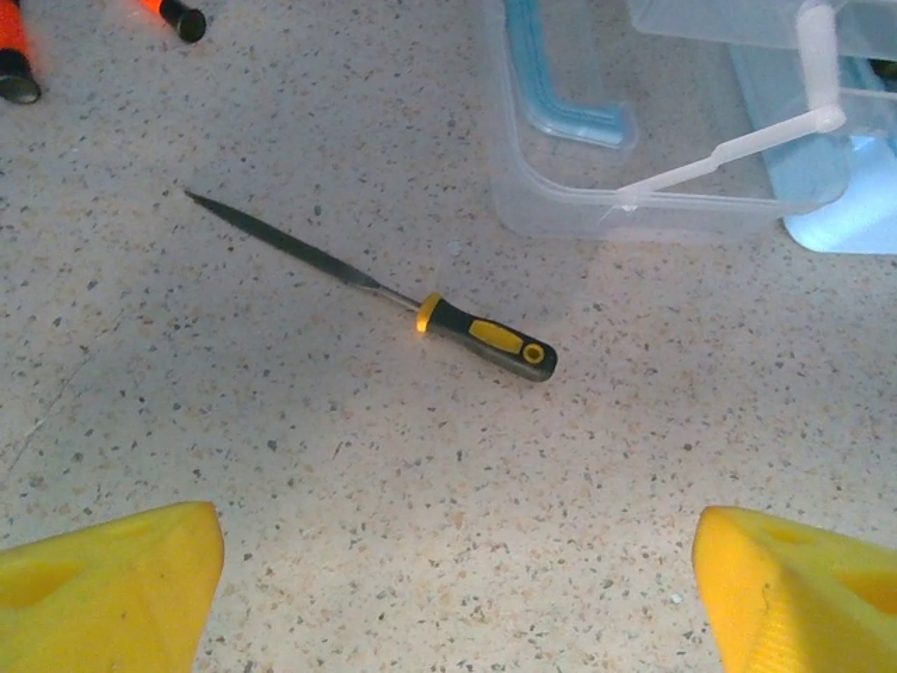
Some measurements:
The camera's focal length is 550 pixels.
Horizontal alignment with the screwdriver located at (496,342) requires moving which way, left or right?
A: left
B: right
B
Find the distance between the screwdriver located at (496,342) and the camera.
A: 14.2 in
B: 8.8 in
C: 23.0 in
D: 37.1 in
B
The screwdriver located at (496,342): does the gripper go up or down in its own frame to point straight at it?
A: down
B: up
A
